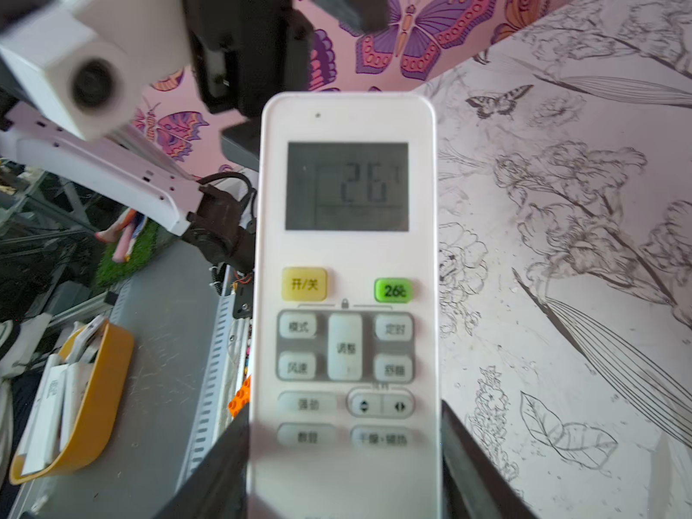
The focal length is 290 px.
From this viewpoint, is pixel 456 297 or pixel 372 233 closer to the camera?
pixel 372 233

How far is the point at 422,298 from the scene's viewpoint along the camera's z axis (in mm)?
85

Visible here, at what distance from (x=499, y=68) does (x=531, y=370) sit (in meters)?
0.436

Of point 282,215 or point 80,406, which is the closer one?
point 282,215

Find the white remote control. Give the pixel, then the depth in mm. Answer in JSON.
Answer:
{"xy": [345, 269], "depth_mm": 85}

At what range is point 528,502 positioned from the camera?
238mm

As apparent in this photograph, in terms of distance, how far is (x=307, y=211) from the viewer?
8.6 cm

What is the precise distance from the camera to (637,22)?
386 millimetres

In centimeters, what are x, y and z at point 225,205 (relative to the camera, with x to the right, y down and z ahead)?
(-18.3, -7.8, 43.8)

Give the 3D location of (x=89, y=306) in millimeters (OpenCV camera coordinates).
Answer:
(-650, 111, 733)

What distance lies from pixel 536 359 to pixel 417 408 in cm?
25.5

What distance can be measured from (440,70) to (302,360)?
2.208ft

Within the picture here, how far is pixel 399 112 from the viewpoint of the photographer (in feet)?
0.288

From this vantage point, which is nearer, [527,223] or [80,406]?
[527,223]

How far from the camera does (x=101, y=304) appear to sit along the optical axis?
722mm

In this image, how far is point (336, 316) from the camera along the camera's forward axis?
3.33 inches

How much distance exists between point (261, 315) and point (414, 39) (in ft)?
2.076

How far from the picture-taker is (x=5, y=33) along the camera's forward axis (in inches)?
3.69
